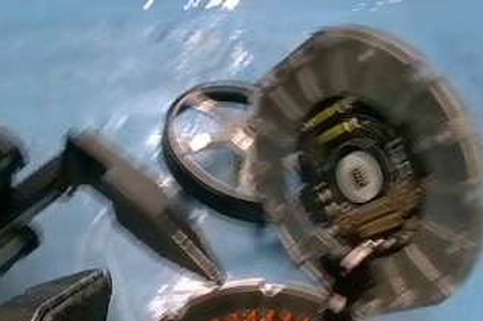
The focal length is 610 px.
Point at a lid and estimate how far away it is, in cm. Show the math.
Pixel: (368, 157)
Endpoints: (349, 27), (387, 310)
Apparent size = √((387 - 349)² + (310 - 27)²) = 286 px
Actual size ≈ 8.9 cm
Depth = focal length · actual size / apparent size = 610 · 8.9 / 286 = 19.0 cm
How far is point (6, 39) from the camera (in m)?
0.40
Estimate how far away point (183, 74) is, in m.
0.37
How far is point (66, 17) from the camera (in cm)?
41.6
